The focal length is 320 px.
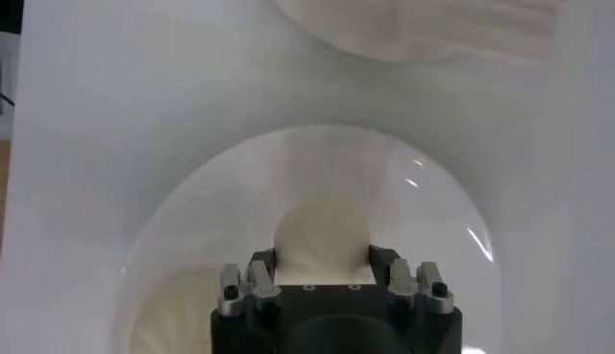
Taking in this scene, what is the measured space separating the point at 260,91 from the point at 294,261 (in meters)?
0.13

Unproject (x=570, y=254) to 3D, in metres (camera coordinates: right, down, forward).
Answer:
(0.253, 0.069, 0.304)

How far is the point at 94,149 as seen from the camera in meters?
0.22

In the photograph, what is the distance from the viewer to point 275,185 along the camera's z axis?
0.775 feet

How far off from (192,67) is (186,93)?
0.02 meters

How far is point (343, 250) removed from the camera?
22.8 cm

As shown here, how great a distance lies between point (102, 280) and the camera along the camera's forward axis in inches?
9.00

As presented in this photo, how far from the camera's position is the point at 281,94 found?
0.810ft

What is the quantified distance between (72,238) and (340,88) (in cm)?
22.8

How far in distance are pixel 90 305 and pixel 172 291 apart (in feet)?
0.20

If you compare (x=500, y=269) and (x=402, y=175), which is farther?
(x=500, y=269)

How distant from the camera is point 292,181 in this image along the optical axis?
238 millimetres

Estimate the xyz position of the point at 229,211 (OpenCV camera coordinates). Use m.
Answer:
(-0.059, 0.021, 0.232)

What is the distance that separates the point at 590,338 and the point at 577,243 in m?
0.10

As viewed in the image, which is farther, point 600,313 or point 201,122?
point 600,313

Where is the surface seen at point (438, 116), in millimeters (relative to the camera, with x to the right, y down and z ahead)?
(111, -57, 272)

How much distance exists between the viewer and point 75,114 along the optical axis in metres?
0.22

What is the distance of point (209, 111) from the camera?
23.8cm

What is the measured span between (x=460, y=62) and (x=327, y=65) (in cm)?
11.9

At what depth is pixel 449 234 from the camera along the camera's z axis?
0.26 meters

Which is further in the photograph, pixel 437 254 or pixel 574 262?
pixel 574 262
